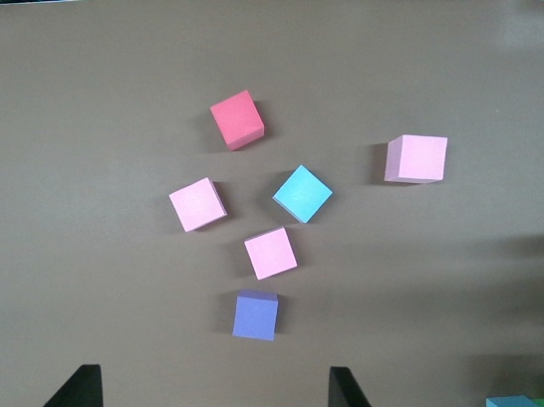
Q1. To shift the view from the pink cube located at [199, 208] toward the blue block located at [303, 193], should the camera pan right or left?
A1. right

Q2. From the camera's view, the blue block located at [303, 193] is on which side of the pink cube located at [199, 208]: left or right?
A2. right

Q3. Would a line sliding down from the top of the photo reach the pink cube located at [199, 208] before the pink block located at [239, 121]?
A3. no

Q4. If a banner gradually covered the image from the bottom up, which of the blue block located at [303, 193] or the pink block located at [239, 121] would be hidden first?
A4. the blue block

